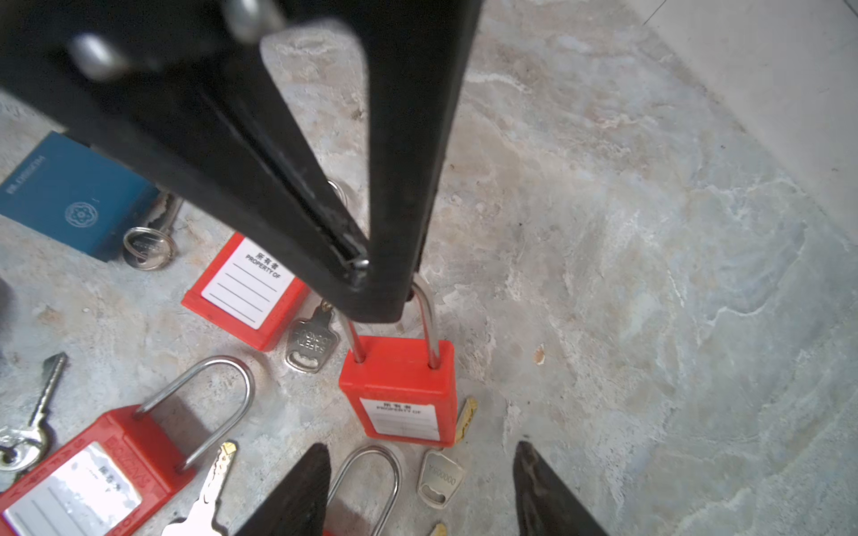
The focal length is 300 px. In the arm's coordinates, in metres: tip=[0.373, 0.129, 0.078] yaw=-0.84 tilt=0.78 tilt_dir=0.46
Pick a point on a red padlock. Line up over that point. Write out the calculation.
Red padlock: at (401, 390)
Where the gripper would land: (391, 443)
Offset right in the picture ≈ -0.004 m
Offset up in the picture ≈ 0.020 m
Picture right, in the arm's axes = (cos(yaw), sin(yaw)) = (cos(-0.84), sin(-0.84)) = (0.667, -0.745)
Picture up, in the arm's axes = (-sin(yaw), cos(yaw)) = (0.745, 0.667)
Move = offset right × picture right + offset up × picture up = -0.004 × (0.667, -0.745) + 0.020 × (0.745, 0.667) = (0.012, 0.016) m
New position = tip + move = (0.373, 0.129) + (0.012, 0.016) = (0.385, 0.145) m
Distance to move = √(0.012² + 0.016²) = 0.02000 m
Lined up to begin with (within 0.02 m)? 0.02000 ≥ 0.02, so no
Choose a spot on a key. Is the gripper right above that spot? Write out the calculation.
Key: at (438, 478)
Where the gripper would land: (391, 443)
Offset right in the picture ≈ 0.031 m
Offset up in the picture ≈ -0.022 m
Picture right, in the arm's axes = (cos(yaw), sin(yaw)) = (cos(-0.84), sin(-0.84)) = (0.667, -0.745)
Picture up, in the arm's axes = (-sin(yaw), cos(yaw)) = (0.745, 0.667)
Move = offset right × picture right + offset up × picture up = 0.031 × (0.667, -0.745) + (-0.022) × (0.745, 0.667) = (0.004, -0.038) m
New position = tip + move = (0.373, 0.129) + (0.004, -0.038) = (0.377, 0.091) m
Distance to move = √(0.004² + (-0.038)²) = 0.038 m
Lined up (within 0.02 m)? 0.038 ≥ 0.02, so no
